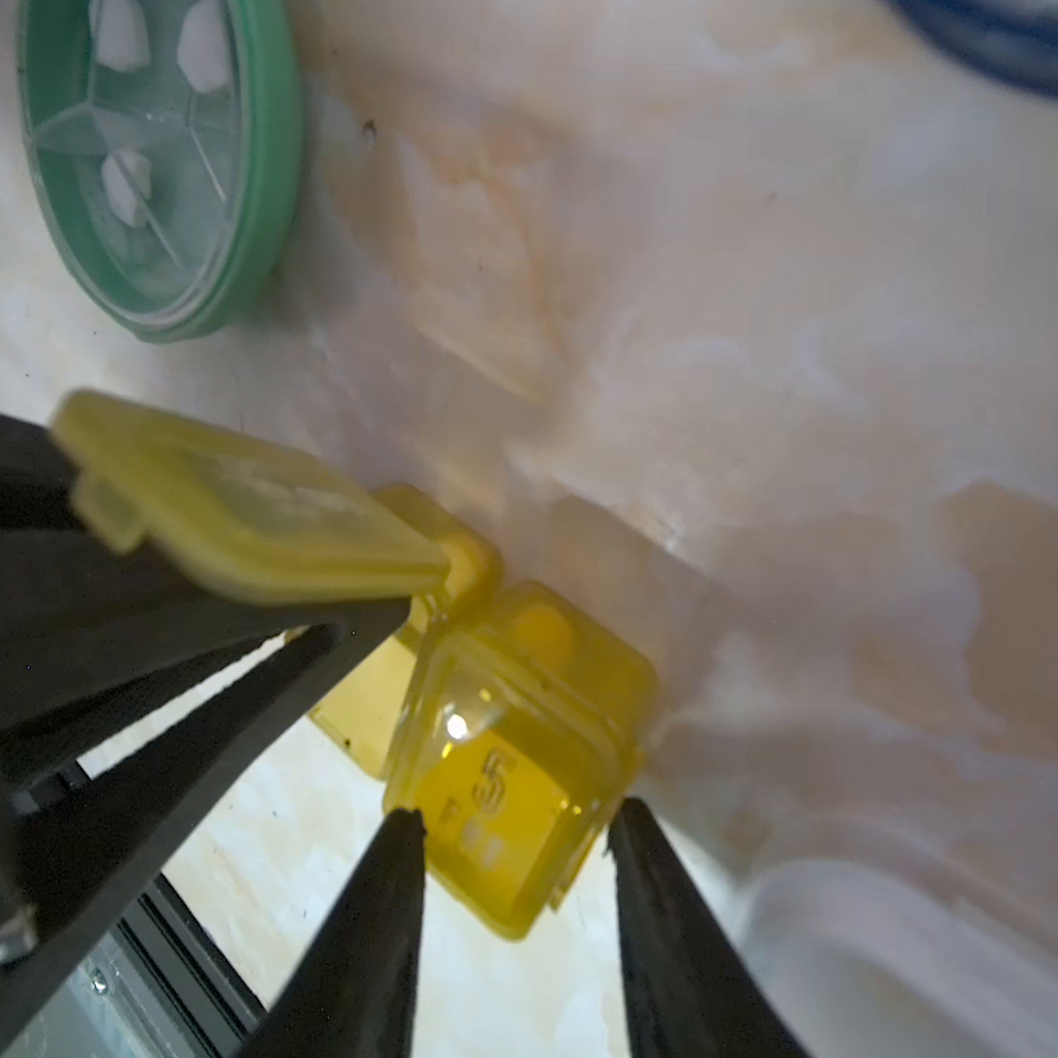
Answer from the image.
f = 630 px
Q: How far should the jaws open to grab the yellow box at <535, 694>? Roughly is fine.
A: Maybe 3 cm.
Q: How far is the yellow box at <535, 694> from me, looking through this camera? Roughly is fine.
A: Depth: 9 cm.
